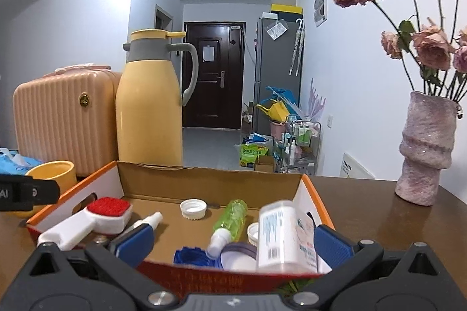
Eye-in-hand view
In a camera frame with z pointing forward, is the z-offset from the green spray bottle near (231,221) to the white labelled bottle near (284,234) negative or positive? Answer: Negative
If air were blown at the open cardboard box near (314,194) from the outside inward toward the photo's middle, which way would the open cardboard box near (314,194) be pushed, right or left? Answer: Left
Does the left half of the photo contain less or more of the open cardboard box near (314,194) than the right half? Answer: Less
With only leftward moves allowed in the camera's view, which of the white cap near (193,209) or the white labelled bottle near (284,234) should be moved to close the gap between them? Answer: The white labelled bottle
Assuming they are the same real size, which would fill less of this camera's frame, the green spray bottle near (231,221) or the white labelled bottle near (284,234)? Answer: The green spray bottle
